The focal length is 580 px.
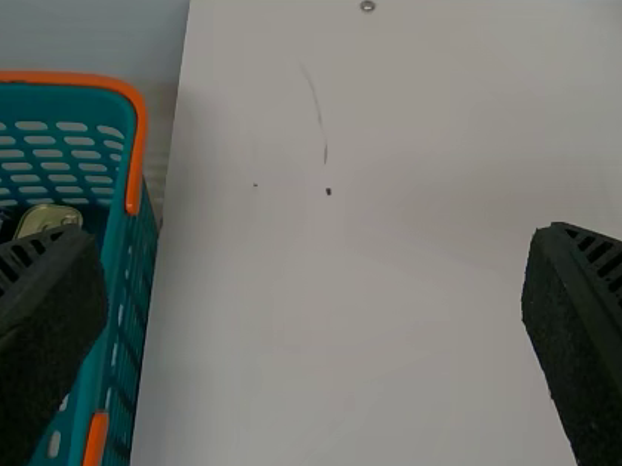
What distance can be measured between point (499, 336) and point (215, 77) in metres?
0.31

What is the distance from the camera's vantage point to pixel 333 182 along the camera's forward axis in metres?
0.45

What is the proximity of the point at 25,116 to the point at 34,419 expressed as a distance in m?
0.42

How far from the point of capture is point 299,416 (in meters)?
0.38

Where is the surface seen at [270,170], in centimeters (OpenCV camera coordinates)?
(-3.1, -4.9, 45.7)

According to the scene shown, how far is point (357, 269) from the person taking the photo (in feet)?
1.39

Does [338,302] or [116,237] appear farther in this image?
[338,302]

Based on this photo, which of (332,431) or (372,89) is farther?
(372,89)

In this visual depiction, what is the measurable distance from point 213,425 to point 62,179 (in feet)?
0.91

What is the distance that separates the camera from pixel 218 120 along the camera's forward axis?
0.48 metres

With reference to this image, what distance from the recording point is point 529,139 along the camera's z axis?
0.47m

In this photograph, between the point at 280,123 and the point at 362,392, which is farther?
the point at 280,123

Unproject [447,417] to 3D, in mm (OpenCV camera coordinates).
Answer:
(90, 120, 380)

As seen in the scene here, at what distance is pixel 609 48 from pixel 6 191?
1.879 feet

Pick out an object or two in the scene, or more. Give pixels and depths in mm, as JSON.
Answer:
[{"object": "teal basket", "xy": [138, 287], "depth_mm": 390}]

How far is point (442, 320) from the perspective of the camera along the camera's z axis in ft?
1.33

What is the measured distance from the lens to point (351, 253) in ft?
1.40

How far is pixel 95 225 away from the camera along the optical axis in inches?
21.46
